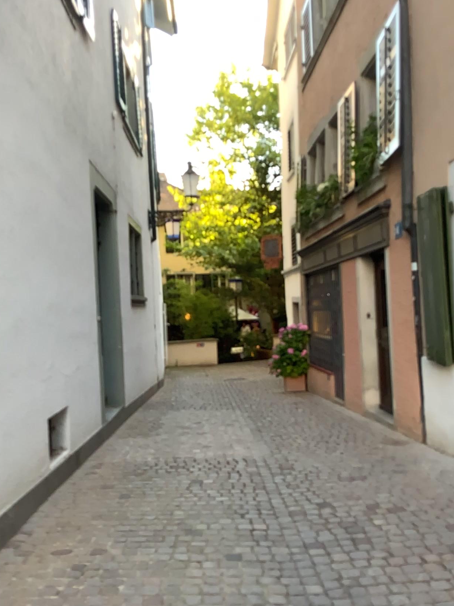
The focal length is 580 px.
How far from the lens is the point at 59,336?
480cm

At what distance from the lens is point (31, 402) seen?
4.03m

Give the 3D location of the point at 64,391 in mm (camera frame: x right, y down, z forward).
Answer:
(-1373, 747, 4893)

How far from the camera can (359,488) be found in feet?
14.2

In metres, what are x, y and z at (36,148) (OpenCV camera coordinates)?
(-1.49, -1.21, 4.55)

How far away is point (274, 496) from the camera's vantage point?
420cm

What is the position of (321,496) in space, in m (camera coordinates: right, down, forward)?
(0.68, 1.39, 4.19)

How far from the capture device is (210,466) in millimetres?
4972

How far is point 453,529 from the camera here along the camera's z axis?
3.38 meters

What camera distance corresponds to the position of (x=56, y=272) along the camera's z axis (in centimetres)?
483

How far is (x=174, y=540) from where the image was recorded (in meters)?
3.36

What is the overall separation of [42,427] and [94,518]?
0.90 m

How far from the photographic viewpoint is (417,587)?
272 centimetres

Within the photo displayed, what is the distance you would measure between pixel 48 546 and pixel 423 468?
9.96 feet
